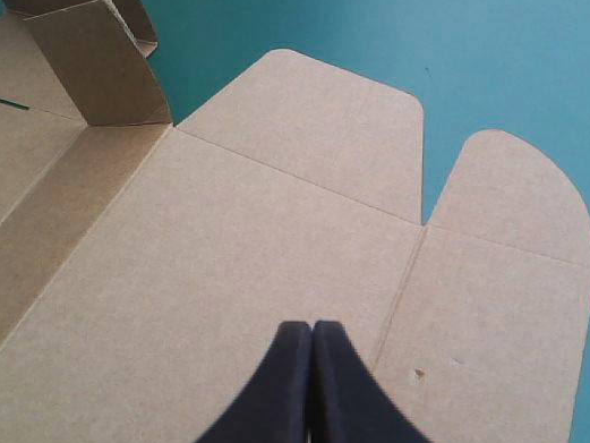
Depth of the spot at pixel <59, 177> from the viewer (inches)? 15.8 in
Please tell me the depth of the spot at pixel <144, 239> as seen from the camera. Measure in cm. 37.2 cm
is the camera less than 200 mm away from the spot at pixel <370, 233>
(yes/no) No
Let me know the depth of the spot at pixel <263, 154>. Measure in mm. 405 mm
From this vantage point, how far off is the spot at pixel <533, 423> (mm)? 279 mm
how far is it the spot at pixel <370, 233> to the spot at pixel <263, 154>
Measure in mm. 104 mm
